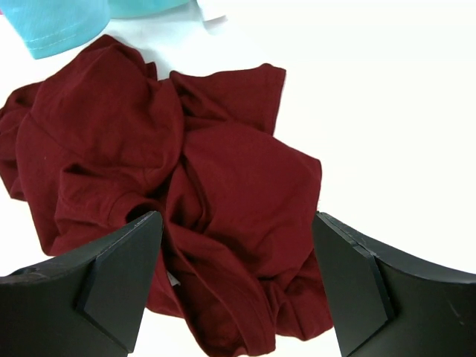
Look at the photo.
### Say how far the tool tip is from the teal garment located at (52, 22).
6.9 in.

